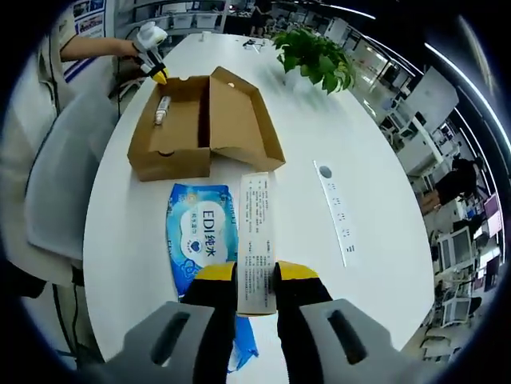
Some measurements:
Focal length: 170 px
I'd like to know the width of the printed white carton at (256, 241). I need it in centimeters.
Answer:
2.6
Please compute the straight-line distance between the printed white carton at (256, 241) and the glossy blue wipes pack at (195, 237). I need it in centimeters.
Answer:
15.8
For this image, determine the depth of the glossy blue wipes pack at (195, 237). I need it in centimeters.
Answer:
24.1
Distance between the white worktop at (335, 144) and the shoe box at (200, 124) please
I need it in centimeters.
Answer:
42.6
